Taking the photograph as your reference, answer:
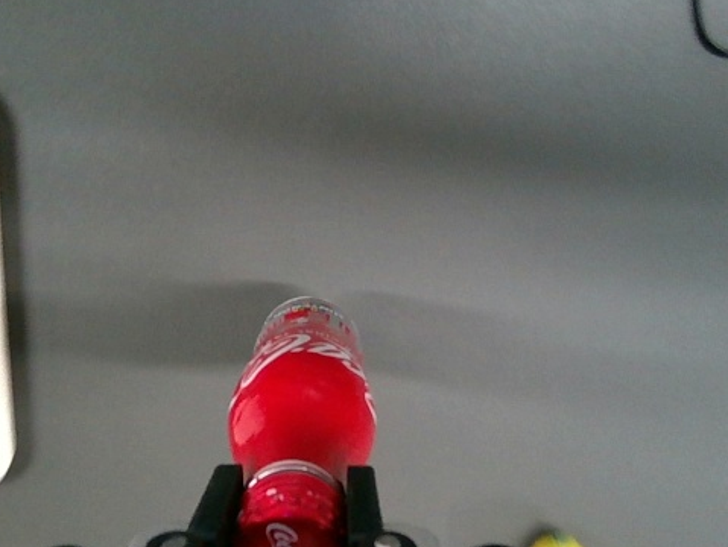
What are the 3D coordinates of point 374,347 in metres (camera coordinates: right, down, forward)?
(0.006, 0.047, 0.373)

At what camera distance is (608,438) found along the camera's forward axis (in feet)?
1.342

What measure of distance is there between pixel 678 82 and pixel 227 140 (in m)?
0.262

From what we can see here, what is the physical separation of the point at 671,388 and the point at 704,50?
0.694 feet

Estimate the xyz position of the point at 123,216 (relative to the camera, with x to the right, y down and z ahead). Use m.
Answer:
(-0.141, -0.033, 0.336)

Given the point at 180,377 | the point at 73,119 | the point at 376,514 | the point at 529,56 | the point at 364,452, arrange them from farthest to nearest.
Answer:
the point at 180,377
the point at 529,56
the point at 73,119
the point at 364,452
the point at 376,514

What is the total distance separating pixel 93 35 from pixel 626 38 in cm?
29.6

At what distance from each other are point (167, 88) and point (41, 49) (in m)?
0.070

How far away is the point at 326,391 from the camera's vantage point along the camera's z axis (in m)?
0.181

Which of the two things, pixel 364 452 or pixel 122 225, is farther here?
pixel 122 225

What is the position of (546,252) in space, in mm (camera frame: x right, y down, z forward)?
(112, -12, 370)

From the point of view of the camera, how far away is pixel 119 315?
35.0cm

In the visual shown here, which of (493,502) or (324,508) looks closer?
(324,508)

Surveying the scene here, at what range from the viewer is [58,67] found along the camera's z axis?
312mm

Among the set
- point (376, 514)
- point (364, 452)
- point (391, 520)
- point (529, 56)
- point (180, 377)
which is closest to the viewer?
point (376, 514)

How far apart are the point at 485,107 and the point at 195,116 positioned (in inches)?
6.49

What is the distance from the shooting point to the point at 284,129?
0.334 meters

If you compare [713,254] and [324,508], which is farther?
[713,254]

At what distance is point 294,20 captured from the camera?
12.64 inches

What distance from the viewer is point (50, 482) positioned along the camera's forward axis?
372 millimetres

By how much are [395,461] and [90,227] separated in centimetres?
24.7

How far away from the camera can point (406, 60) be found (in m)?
0.333

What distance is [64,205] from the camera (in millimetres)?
330
